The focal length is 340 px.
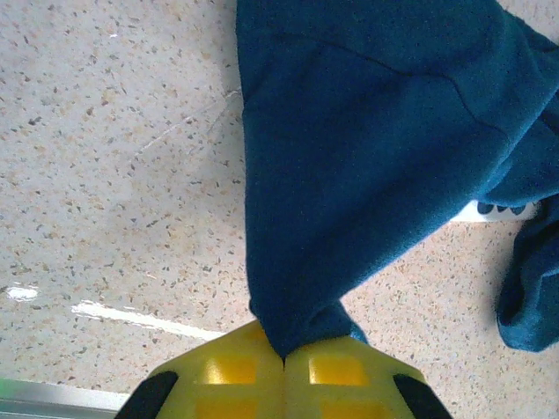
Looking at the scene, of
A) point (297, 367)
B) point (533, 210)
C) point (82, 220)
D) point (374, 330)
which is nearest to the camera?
point (297, 367)

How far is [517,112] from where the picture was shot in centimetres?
19.8

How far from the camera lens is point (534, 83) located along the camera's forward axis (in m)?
0.207

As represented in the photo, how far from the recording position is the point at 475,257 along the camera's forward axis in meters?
0.287

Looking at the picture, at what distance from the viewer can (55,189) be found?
17.9 cm

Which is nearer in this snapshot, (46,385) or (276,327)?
(276,327)

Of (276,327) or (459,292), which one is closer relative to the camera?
(276,327)

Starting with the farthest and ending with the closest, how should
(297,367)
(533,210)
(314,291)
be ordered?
(533,210) > (314,291) > (297,367)

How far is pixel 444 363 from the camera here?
290 mm

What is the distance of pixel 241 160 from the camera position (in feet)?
0.689

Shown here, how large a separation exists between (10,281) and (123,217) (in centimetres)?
6.4

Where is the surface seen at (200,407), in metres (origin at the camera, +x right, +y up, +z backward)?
(-0.013, -0.034, -0.058)

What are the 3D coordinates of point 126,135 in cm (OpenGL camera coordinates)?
(-8.4, 4.0, -18.7)

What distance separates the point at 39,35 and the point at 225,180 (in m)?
0.118

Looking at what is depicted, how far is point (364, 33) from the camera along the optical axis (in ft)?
0.627

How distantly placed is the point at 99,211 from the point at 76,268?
0.110 ft

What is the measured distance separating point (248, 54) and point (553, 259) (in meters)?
0.274

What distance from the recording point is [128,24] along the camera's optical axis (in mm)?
181

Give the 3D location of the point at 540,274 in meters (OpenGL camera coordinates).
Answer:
(0.205, -0.051, -0.265)

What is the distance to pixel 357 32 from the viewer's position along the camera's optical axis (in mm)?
191

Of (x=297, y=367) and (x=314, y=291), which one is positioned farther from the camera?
(x=314, y=291)

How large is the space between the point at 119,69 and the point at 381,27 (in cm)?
14.6

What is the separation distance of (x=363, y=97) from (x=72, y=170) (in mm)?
159
